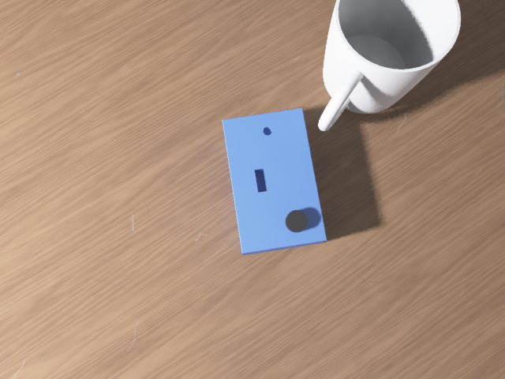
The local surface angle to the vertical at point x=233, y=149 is 90°.
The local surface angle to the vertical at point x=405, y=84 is 2°.
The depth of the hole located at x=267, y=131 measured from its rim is 0.5 cm.
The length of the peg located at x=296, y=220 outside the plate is 0.8 cm.
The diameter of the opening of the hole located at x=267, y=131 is 0.7 cm.
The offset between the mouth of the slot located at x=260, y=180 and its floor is 1.1 cm.
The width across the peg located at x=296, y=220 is 1.7 cm.
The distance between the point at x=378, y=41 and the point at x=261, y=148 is 16.4 cm.
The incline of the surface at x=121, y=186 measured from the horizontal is 0°.
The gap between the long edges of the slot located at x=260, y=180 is 0.8 cm.
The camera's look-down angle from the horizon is 79°.
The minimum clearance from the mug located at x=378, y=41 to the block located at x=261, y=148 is 1.0 cm.
